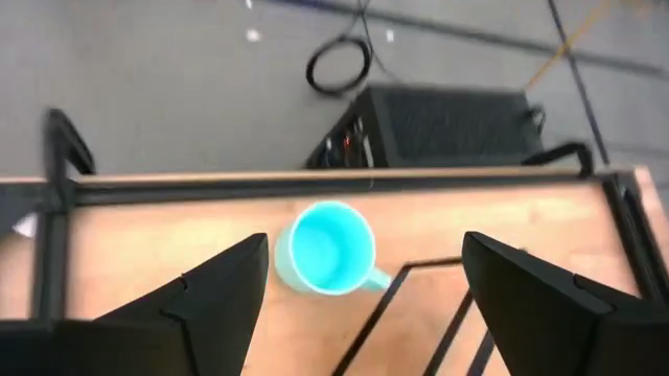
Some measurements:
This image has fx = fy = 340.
- the light-blue mug seen at (324, 249) fingertip range: 29 cm
